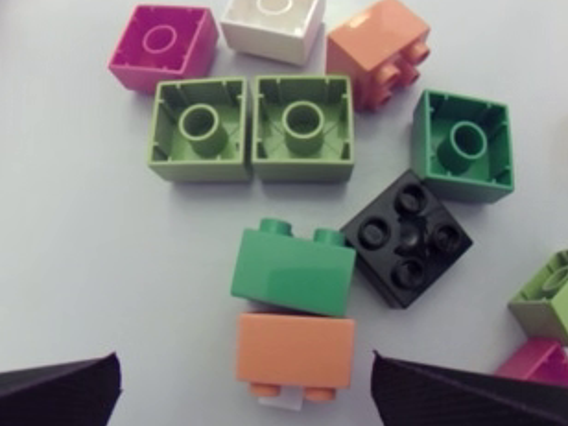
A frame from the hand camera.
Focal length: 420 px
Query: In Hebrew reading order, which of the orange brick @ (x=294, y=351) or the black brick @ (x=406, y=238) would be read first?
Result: the black brick
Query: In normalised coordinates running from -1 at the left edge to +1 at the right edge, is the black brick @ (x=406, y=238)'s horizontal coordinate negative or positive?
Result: positive
